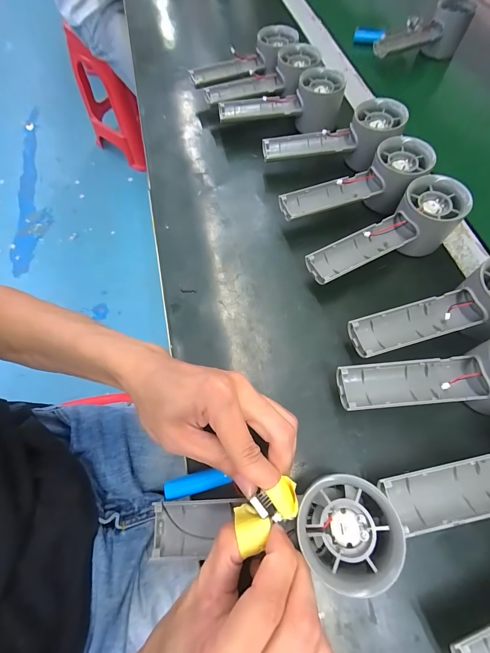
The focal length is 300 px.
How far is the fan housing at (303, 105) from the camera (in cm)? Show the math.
Edge pixels: (218, 104), (341, 104)
Physical size ≈ 16.4 cm
Apparent size = 341 − 218 = 123 px
Distance from the camera = focal length × physical size ÷ apparent size = 300 × 16.4 ÷ 123 = 40.0 cm
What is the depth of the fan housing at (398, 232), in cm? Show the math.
Edge pixels: (321, 284), (464, 185)
Physical size ≈ 16.9 cm
Apparent size = √((464 − 321)² + (284 − 185)²) = 174 px
Distance from the camera = focal length × physical size ÷ apparent size = 300 × 16.9 ÷ 174 = 29.1 cm
